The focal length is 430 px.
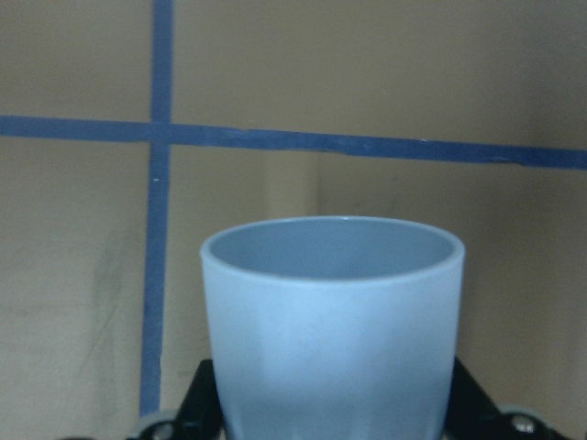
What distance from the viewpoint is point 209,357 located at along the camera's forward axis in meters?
0.223

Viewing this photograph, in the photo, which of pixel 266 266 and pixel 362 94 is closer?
pixel 266 266

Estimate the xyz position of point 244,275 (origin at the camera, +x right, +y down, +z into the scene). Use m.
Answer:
(-0.015, 0.016, 0.124)

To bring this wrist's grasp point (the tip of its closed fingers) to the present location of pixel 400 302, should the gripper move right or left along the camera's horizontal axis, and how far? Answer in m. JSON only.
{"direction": "right", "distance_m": 0.019}

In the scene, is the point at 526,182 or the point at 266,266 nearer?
the point at 266,266

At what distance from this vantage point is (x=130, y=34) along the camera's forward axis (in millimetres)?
217

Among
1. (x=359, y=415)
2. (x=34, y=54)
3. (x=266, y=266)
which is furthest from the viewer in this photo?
(x=34, y=54)

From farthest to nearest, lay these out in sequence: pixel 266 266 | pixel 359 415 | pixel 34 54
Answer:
pixel 34 54
pixel 266 266
pixel 359 415

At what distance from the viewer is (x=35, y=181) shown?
21.8cm

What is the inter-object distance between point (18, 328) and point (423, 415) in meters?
0.204

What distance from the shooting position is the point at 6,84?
0.709 feet

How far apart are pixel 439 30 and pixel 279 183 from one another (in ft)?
0.378

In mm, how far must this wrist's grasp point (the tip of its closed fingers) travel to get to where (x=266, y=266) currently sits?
50

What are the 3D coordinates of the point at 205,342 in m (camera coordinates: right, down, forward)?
(-0.046, 0.063, 0.223)

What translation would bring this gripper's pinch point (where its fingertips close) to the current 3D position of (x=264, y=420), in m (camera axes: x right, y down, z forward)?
(-0.021, 0.003, -0.030)

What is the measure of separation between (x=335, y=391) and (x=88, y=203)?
6.38 inches

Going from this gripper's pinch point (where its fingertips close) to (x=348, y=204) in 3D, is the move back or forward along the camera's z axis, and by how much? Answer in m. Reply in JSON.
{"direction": "forward", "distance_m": 0.061}

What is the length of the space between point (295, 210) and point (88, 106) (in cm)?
11.9

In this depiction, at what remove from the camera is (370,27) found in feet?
0.721

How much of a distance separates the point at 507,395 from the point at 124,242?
0.219m

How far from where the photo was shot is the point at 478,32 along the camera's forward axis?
22.1 centimetres

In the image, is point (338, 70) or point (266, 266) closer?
point (266, 266)

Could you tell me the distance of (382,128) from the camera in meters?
0.221

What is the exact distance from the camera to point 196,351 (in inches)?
8.78

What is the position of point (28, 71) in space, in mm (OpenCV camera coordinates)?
(-136, -76, 216)

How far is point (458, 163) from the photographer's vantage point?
22.2cm

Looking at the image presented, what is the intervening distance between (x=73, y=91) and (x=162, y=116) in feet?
0.154
